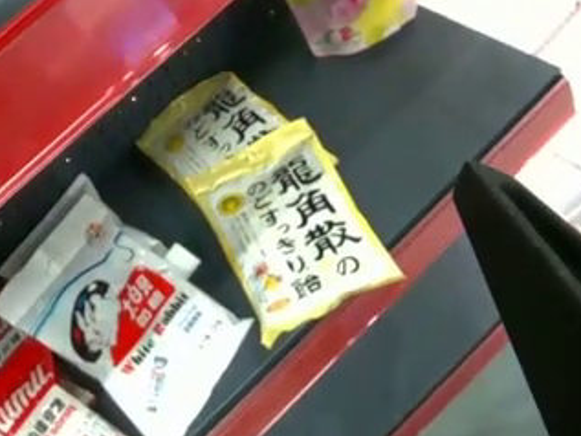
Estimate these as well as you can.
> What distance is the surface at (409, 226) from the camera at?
~57.0 cm
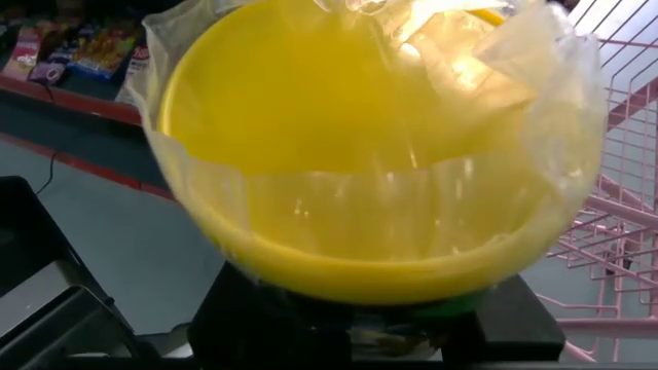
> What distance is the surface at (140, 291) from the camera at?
~111.1 cm
